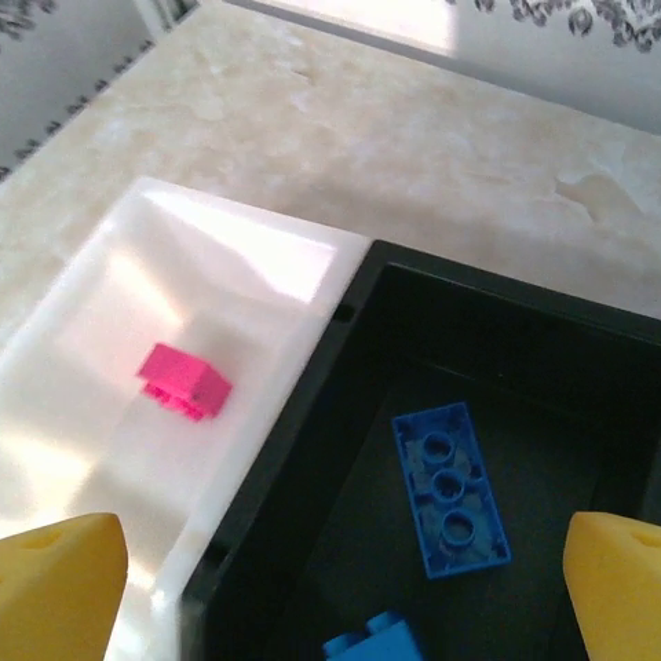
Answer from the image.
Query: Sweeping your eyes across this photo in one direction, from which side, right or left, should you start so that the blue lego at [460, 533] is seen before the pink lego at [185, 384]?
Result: right
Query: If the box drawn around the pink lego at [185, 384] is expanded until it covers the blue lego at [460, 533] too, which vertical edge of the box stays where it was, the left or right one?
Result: left
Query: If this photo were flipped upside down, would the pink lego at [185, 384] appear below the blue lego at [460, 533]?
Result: yes
